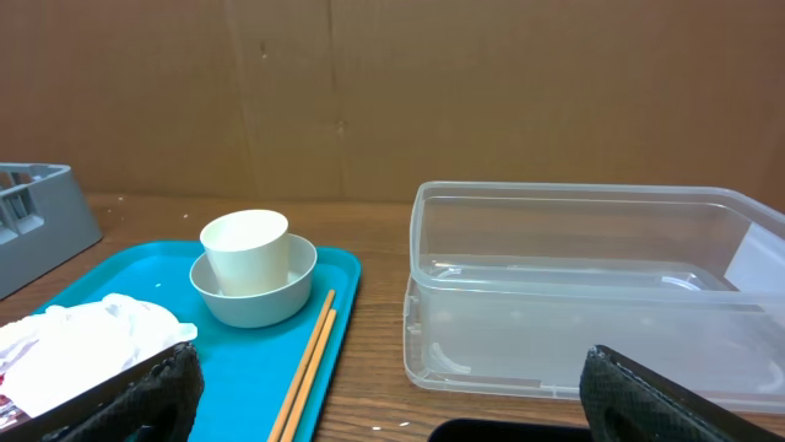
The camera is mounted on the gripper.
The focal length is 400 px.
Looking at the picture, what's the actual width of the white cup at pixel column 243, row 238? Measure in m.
Around 0.066 metres
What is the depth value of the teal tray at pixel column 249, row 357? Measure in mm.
Around 341 millimetres
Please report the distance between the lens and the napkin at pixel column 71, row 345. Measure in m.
Around 0.300 metres
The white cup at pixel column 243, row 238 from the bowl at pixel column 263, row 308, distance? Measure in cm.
Around 6.4 centimetres
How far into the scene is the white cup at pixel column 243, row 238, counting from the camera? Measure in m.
Around 0.355 metres
